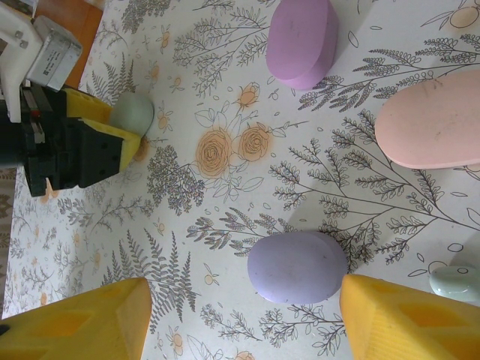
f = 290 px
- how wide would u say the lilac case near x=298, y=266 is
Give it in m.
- Approx. 0.041 meters
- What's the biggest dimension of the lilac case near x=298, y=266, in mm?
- Approx. 60 millimeters
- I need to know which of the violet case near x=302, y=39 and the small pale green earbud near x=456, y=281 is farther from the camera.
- The violet case
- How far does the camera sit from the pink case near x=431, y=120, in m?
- Approx. 0.131 meters
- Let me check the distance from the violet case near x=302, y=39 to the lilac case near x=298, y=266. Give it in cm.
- Approx. 13.3 centimeters
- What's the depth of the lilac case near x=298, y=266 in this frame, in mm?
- Approx. 163 millimeters
